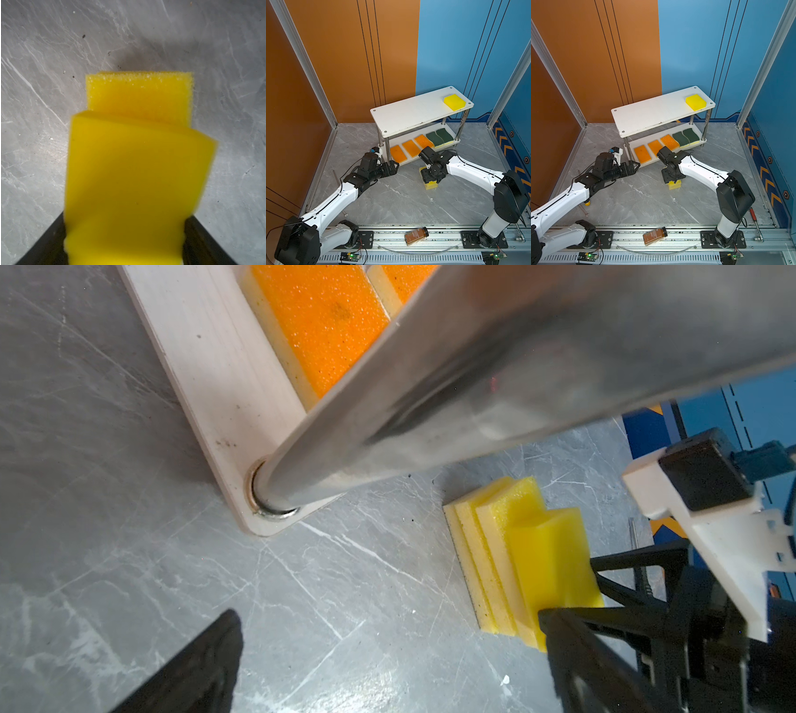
| lateral correction for the white bracket at (718,523) (mm; use signs: + is left) | -171 |
| TCP to the white bracket at (718,523) along tool axis (mm) | 71 |
